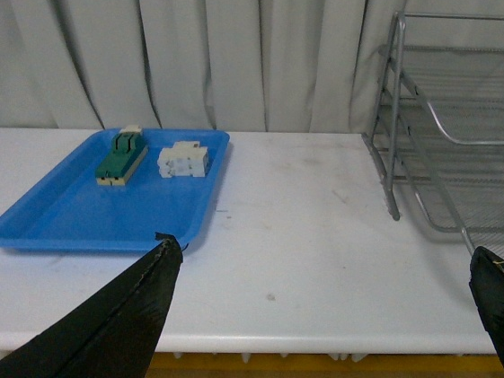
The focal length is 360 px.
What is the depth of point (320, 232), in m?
0.510
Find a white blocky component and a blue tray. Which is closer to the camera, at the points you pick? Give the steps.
White blocky component: pixel (186, 158), depth ≈ 60.5 cm
Blue tray: pixel (68, 212), depth ≈ 53.2 cm
Compare the depths: 53.2 < 60.5
Closer: blue tray
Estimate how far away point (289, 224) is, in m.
0.524
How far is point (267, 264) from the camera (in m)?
0.453
